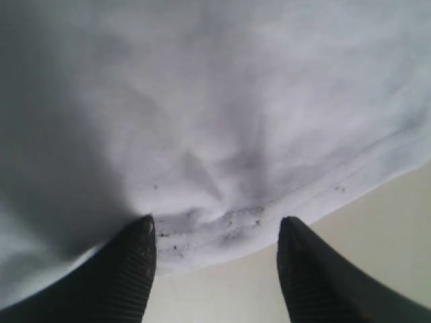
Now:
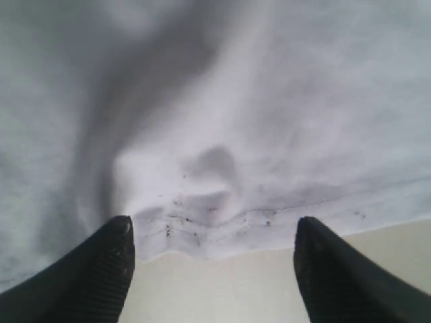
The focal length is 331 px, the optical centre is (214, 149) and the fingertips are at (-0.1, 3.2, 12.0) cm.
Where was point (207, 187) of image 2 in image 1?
[182, 195]
